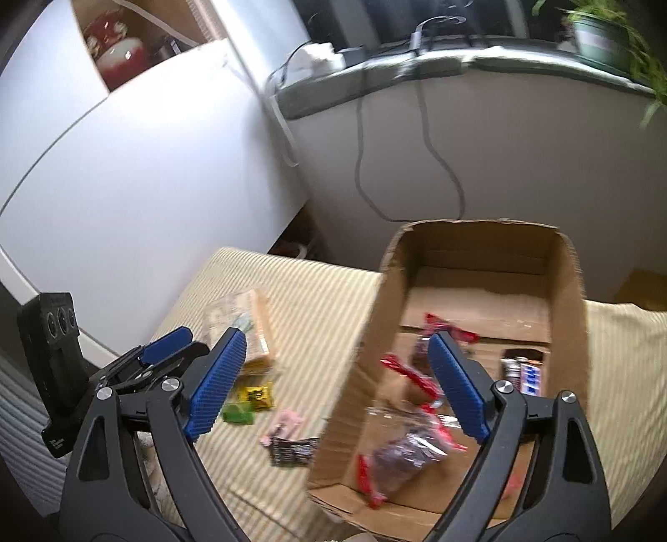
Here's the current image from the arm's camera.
Which one is deeper in the image, the chocolate bar @ column 530, row 375 or the spot at pixel column 186, row 263?
spot at pixel column 186, row 263
Which one is deeper in the image, the white wall @ column 124, row 187 or the spot at pixel column 317, row 404?
white wall @ column 124, row 187
Which one is deeper in the image, the spot at pixel column 264, row 322 or the cardboard box @ column 375, row 333?
spot at pixel column 264, row 322
Which one is deeper in the image, the spot at pixel column 398, row 458 or the spot at pixel column 353, row 214?
spot at pixel column 353, row 214
Which one is deeper in the image, the spot at pixel column 452, row 95 or the spot at pixel column 219, row 243?
spot at pixel column 219, row 243
Taking depth into account, what's the distance between the cardboard box @ column 375, row 333 and the white wall @ column 124, row 187? Give it in cm. Just the number.
45.8
